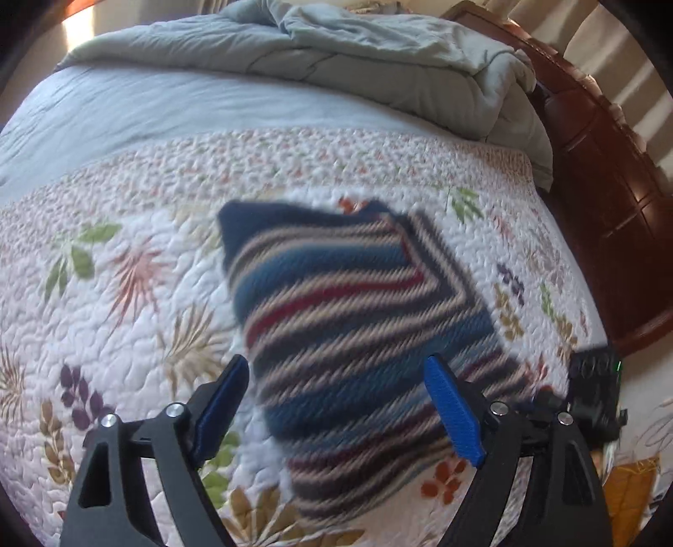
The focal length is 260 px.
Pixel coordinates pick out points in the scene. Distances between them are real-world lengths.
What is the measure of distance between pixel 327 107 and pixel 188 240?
1.298 ft

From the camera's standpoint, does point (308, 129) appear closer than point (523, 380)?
No

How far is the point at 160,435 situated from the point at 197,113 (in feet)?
1.655

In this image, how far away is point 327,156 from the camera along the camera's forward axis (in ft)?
1.165

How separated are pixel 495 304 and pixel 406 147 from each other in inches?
12.64

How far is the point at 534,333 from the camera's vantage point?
32.5cm

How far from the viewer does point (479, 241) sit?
0.368 m

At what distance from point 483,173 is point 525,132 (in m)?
0.313

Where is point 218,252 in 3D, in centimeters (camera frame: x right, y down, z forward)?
(-12.0, -3.4, 24.2)

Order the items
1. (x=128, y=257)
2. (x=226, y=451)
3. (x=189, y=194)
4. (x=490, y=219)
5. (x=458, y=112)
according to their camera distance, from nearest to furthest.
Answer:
1. (x=226, y=451)
2. (x=128, y=257)
3. (x=189, y=194)
4. (x=490, y=219)
5. (x=458, y=112)

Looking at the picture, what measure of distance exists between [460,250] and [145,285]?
39.6 cm

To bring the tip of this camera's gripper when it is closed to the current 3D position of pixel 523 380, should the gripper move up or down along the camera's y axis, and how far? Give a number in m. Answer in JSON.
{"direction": "down", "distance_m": 0.082}

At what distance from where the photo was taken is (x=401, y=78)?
448mm

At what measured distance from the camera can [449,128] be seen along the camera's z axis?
54.2 centimetres

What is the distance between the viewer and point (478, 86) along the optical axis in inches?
17.47

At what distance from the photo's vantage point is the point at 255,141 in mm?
337

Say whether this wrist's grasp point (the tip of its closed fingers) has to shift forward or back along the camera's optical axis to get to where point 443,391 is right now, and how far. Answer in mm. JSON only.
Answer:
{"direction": "back", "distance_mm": 33}

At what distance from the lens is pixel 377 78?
456 millimetres

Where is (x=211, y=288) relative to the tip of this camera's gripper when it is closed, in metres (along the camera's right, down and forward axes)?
(-0.116, -0.032, 0.092)

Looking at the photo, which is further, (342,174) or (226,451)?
(342,174)

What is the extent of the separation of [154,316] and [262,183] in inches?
8.07

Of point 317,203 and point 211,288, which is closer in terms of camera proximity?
point 211,288

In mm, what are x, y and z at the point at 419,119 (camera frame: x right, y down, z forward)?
(205, -407, 512)

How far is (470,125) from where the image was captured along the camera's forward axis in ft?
1.700

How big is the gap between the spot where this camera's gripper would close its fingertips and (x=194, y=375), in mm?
135

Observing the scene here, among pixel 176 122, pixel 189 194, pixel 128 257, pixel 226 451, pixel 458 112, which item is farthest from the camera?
pixel 458 112

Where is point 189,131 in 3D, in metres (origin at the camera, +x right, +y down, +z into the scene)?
(-0.241, -0.254, 0.319)
